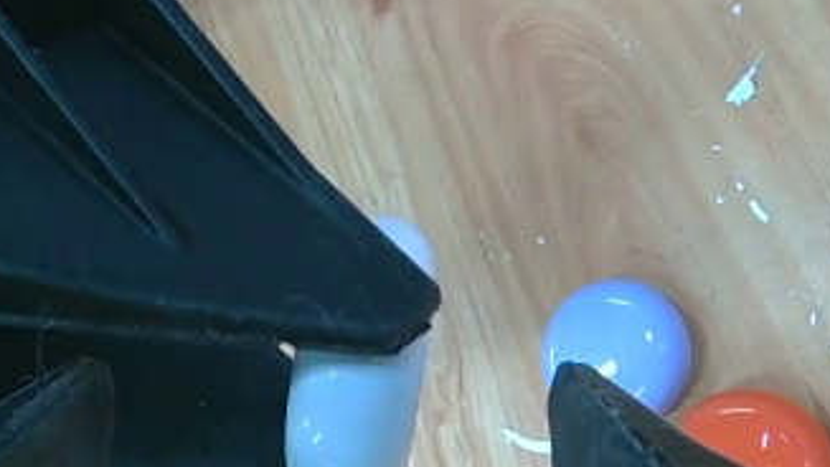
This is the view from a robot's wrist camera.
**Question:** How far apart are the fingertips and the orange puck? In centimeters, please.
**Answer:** 17.8 cm

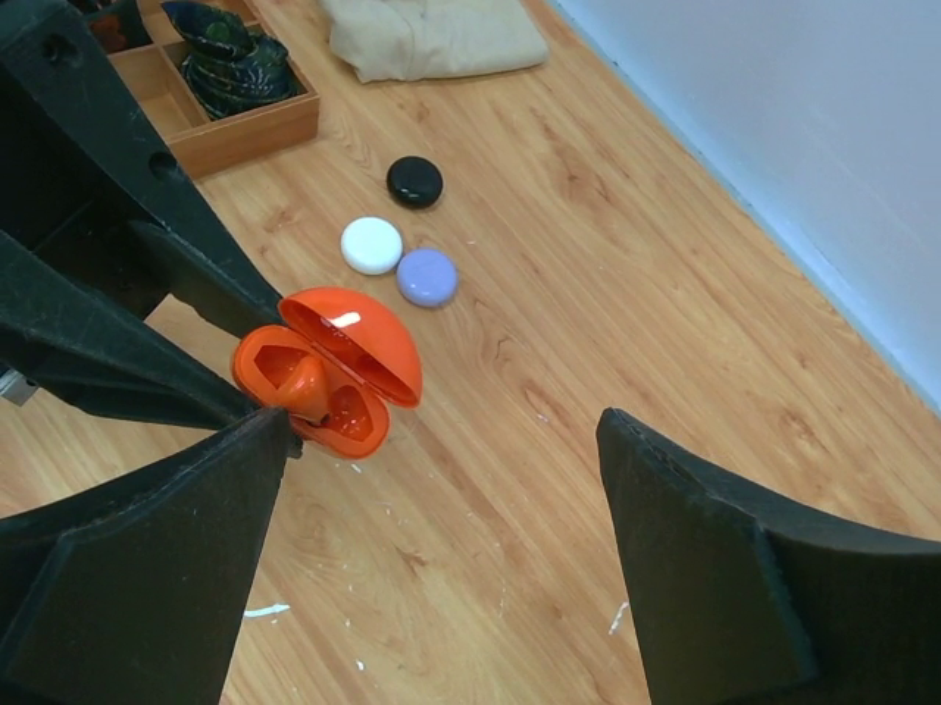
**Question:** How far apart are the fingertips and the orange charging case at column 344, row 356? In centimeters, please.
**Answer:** 3.5 cm

